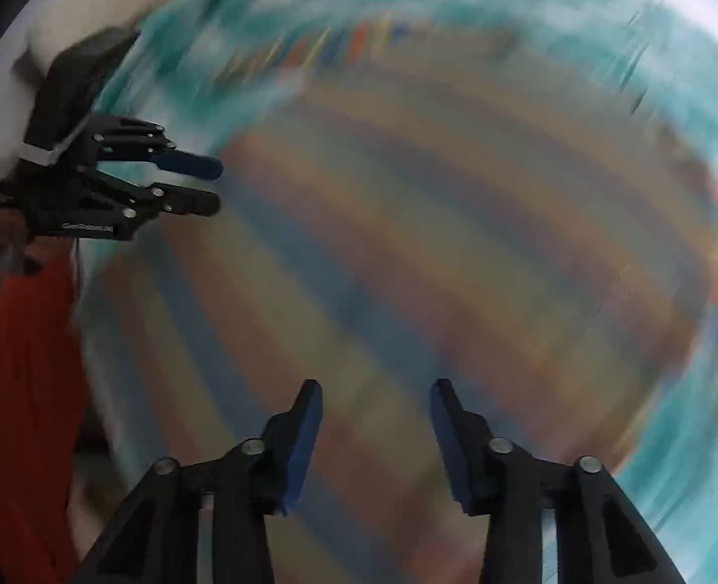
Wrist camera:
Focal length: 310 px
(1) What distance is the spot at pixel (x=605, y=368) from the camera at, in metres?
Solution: The depth is 0.097 metres.
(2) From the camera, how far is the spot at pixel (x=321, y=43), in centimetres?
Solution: I'd estimate 27.6 centimetres.
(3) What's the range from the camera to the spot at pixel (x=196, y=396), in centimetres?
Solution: It's 14.7 centimetres away.
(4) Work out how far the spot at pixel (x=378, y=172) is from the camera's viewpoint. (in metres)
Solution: Roughly 0.169 metres.
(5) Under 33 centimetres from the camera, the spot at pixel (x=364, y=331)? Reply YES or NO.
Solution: YES
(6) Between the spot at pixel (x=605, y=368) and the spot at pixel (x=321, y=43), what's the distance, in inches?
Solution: That's roughly 15.8 inches.
